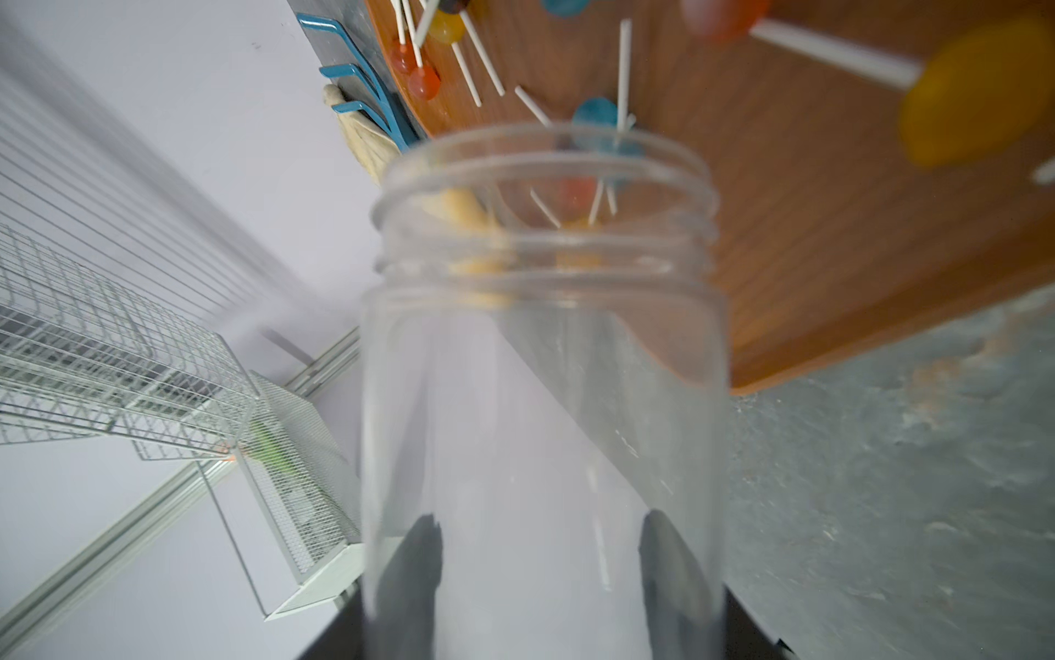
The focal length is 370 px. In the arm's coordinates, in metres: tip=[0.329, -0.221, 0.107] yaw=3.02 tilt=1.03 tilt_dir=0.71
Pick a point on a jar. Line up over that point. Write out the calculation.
Jar: at (541, 401)
Where the gripper would land: (747, 299)
Gap right in the picture ≈ -0.013 m
Gap up in the picture ≈ 0.058 m (measured in the arm's xy plane; from this camera angle, the point appears below the landing spot)
Picture right, in the arm's axes = (cos(yaw), sin(yaw)) = (cos(3.02), sin(3.02)) = (-0.993, 0.121)
Picture up, in the arm's axes = (-sin(yaw), cos(yaw)) = (-0.121, -0.993)
Move = gap right × picture right + gap up × picture up = -0.013 × (-0.993, 0.121) + 0.058 × (-0.121, -0.993) = (0.006, -0.059) m
Goal = tip + move = (0.329, -0.221) + (0.006, -0.059) = (0.335, -0.280) m
Length of the move = √(0.006² + (-0.059)²) = 0.059 m
Already lined up (within 0.02 m)? 0.059 ≥ 0.02, so no
